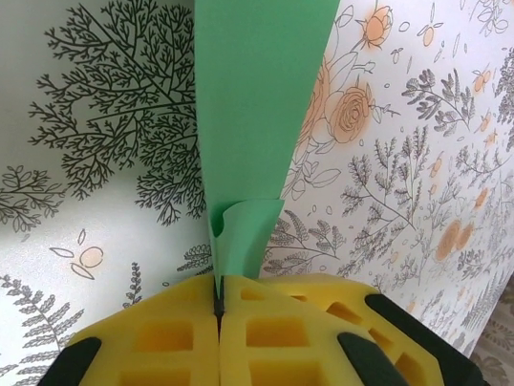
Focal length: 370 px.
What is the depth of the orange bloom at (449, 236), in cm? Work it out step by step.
Physical span ≈ 3.9 cm
Opposite edges: (438, 260), (458, 219)
Apparent span = √((458 - 438)² + (260 - 219)²) = 46 px
Depth = focal length · physical span / apparent span = 370 · 3.9 / 46 = 31.4 cm
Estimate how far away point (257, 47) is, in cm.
11.3
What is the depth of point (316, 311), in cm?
7.1
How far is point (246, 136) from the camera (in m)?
0.12
